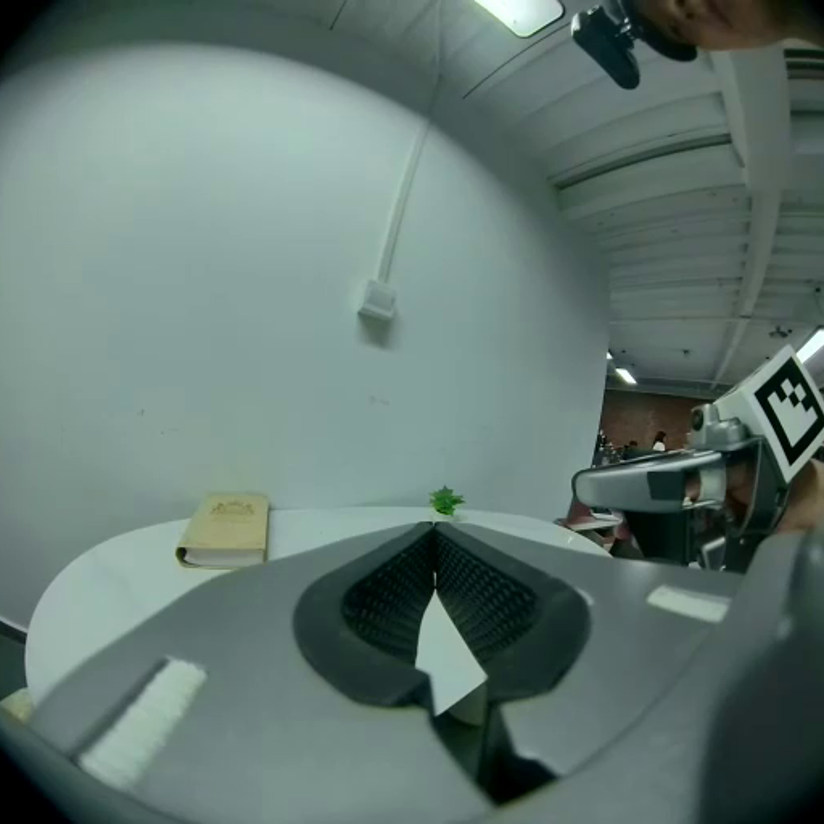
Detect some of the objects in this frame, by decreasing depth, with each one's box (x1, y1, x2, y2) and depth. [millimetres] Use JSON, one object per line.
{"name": "small green plant", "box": [430, 486, 465, 517], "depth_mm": 643}
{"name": "white electrical outlet box", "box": [359, 280, 396, 320], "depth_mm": 592}

